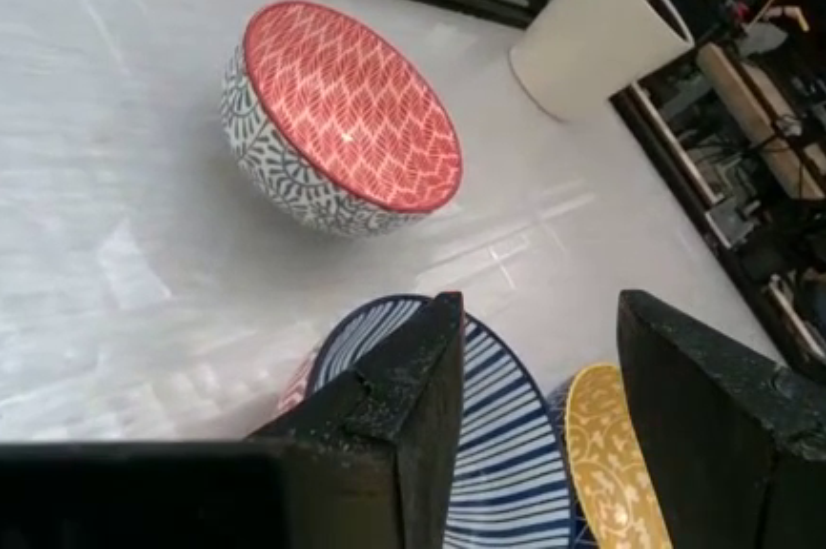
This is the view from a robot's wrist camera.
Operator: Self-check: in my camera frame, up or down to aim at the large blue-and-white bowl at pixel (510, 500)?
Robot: down
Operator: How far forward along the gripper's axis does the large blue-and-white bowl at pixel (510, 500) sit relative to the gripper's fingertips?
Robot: about 94 millimeters
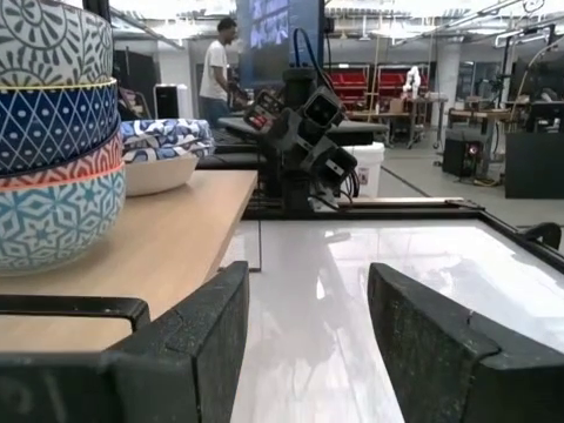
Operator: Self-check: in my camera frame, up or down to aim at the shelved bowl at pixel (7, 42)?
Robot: up
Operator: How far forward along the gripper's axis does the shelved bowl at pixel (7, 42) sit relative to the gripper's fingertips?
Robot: about 70 millimeters
